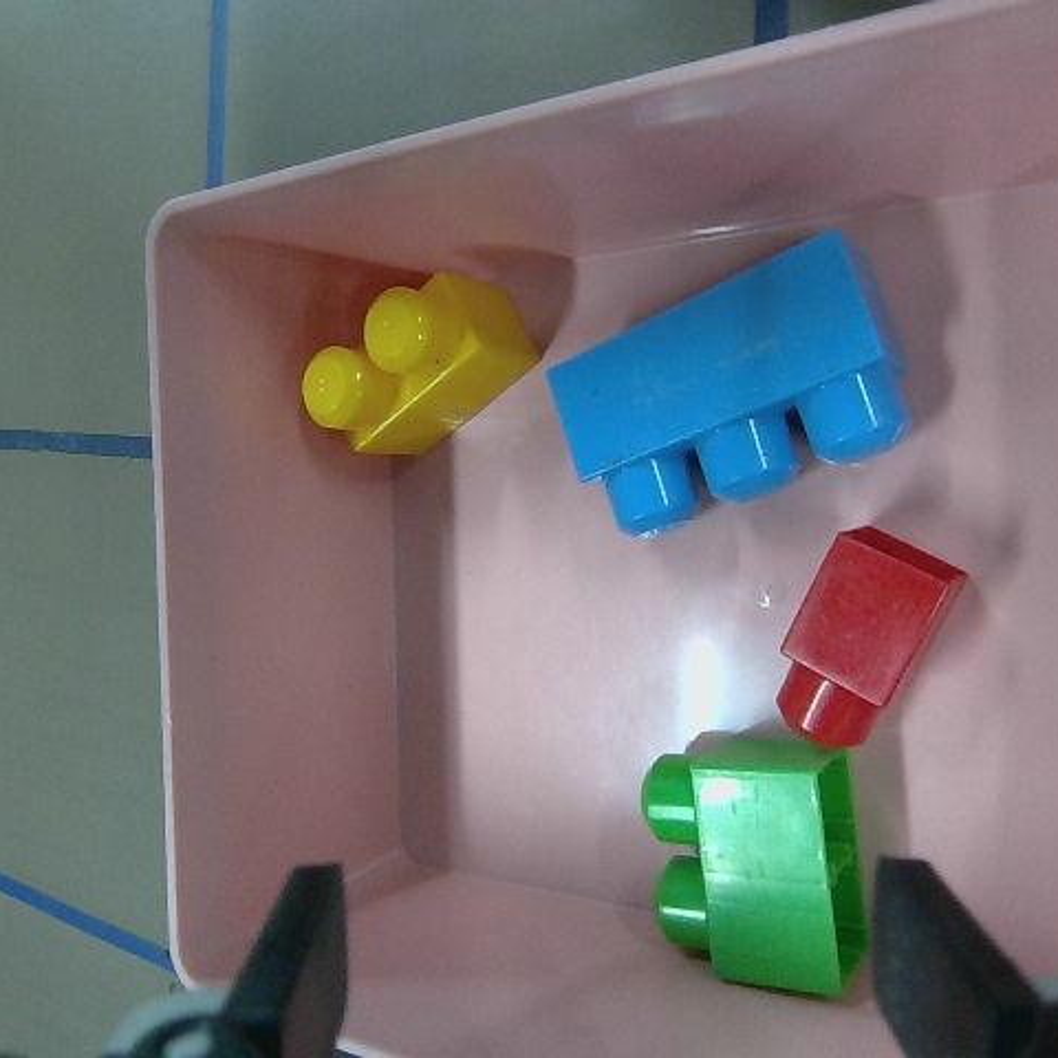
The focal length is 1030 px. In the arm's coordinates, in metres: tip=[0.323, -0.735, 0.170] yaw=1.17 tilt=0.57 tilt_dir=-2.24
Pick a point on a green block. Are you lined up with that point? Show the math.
Green block: at (768, 898)
Spot straight below the gripper: (852, 747)
Gap right in the image ~ -0.022 m
Gap up in the image ~ -0.042 m
Image right, in the arm's axes = (cos(yaw), sin(yaw)) = (cos(1.17), sin(1.17)) = (0.390, 0.921)
Image up, in the arm's axes = (-sin(yaw), cos(yaw)) = (-0.921, 0.390)
Move = gap right * image right + gap up * image up = -0.022 * (0.390, 0.921) + (-0.042) * (-0.921, 0.390) = (0.030, -0.037) m
Goal = tip + move = (0.323, -0.735) + (0.030, -0.037) = (0.353, -0.772) m
Distance to move = sqrt(0.030**2 + (-0.037)**2) = 0.048 m
Lined up (within 0.02 m)? 0.048 >= 0.02, so no
